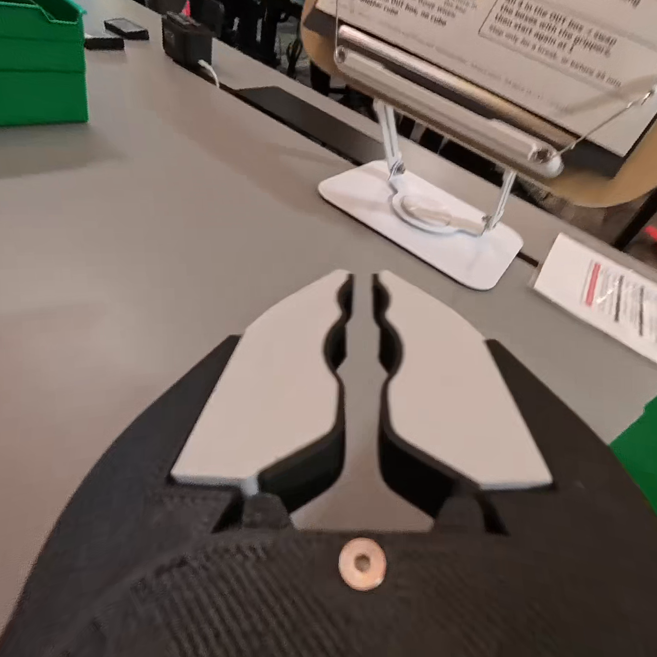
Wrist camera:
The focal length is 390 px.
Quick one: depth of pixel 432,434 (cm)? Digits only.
7.3
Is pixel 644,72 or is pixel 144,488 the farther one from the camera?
pixel 644,72
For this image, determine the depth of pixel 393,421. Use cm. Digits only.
7.6
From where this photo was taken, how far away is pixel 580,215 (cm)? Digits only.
242.3
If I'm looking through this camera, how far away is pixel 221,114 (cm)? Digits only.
50.8
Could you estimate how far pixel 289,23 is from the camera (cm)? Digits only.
306.3
